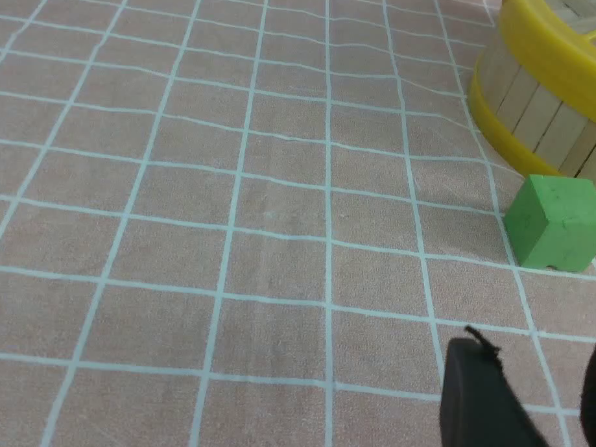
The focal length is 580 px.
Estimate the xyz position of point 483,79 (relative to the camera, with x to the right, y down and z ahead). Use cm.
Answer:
(12.0, -9.3, 37.8)

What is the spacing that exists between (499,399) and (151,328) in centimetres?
17.7

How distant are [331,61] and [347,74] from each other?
1.9cm

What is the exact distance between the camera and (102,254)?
265 mm

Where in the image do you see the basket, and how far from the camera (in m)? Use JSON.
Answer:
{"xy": [560, 132], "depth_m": 0.319}

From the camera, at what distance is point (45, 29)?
1.298 feet

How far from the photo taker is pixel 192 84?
0.377m

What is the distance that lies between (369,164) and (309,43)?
144 mm

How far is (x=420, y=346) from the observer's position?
0.252m

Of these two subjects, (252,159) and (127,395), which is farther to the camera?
(252,159)

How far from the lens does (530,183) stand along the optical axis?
0.292 m

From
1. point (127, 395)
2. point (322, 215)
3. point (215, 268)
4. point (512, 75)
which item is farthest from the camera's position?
point (512, 75)

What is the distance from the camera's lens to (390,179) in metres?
0.335

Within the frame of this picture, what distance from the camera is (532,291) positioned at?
287mm

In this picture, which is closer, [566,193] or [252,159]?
[566,193]

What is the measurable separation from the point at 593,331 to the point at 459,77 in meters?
0.225

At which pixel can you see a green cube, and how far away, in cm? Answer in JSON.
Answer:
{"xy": [556, 222], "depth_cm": 27.4}

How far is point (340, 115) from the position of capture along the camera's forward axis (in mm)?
376

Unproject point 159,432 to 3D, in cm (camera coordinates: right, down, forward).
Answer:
(-4.9, 7.5, 20.9)
